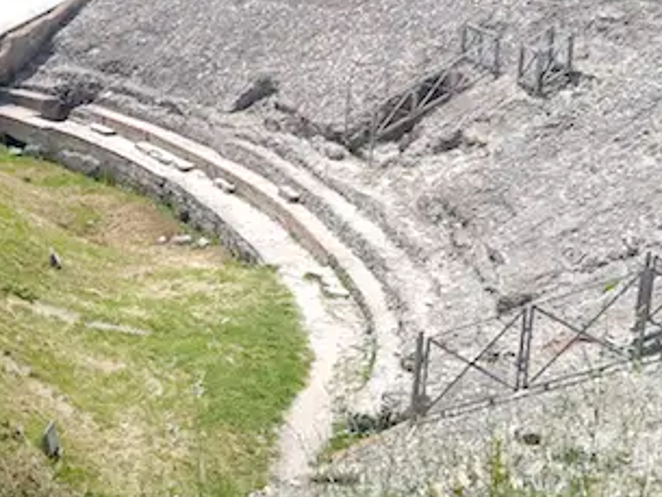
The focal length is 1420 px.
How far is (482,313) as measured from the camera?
1891 cm

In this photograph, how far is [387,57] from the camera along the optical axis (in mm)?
27972

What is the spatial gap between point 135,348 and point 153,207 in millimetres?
7743

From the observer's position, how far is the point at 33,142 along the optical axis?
30494 mm

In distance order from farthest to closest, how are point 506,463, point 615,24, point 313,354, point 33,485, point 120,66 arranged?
1. point 120,66
2. point 615,24
3. point 313,354
4. point 33,485
5. point 506,463

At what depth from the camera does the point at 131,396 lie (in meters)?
17.9

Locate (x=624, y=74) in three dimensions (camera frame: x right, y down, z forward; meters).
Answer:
(4.71, -2.84, 23.83)

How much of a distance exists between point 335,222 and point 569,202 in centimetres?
440

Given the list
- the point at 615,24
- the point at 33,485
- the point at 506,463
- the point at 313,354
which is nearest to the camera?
the point at 506,463

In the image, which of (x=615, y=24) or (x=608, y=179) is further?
(x=615, y=24)

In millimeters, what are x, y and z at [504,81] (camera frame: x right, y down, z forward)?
(3036, -2960, 25618)

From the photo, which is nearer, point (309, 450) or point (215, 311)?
point (309, 450)

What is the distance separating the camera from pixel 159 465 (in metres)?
16.3

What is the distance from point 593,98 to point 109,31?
14116mm

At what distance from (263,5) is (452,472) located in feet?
73.4

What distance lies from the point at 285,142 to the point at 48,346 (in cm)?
943

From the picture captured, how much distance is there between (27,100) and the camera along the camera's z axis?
31.9 meters

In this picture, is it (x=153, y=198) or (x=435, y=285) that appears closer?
(x=435, y=285)

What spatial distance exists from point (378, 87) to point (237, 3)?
22.7 feet

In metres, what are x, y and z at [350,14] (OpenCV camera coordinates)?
(0.42, -4.97, 30.28)

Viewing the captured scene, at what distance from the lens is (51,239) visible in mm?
22841

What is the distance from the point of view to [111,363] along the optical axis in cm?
1867

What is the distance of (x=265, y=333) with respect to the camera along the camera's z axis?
20.2 m
